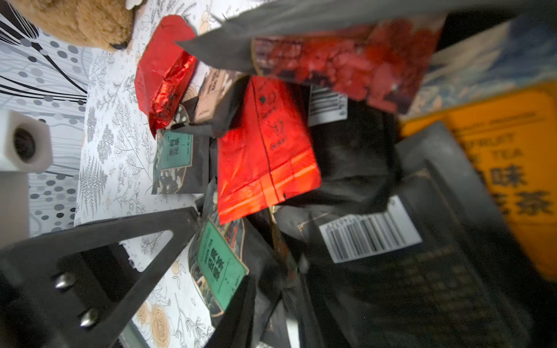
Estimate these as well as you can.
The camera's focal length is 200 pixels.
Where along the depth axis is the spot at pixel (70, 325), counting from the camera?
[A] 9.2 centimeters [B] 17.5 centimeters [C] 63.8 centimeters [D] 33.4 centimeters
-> A
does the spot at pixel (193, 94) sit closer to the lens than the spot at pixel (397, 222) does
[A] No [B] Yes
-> A
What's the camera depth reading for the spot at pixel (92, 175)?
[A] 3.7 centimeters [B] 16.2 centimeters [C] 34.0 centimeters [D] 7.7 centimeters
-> C
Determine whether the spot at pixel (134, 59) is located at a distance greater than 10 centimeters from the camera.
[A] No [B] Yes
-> B
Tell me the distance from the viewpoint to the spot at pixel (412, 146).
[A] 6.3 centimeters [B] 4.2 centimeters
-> A
